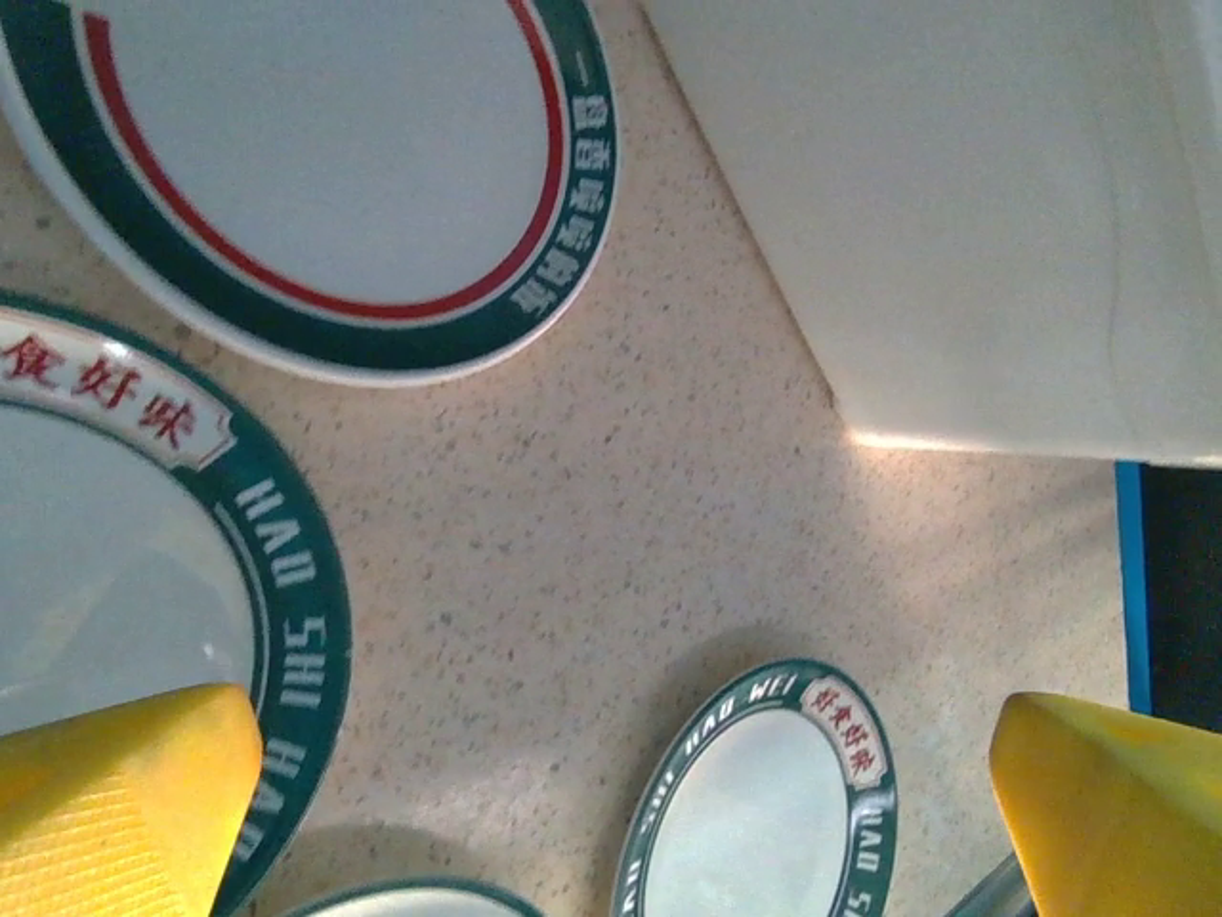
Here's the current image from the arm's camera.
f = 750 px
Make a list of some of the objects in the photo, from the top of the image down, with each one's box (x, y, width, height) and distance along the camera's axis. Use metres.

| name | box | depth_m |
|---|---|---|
| green-rimmed white plate | [0, 0, 619, 386] | 0.227 |
| green-rimmed white plate | [0, 290, 351, 625] | 0.193 |
| green-rimmed white plate | [611, 659, 286, 258] | 0.344 |

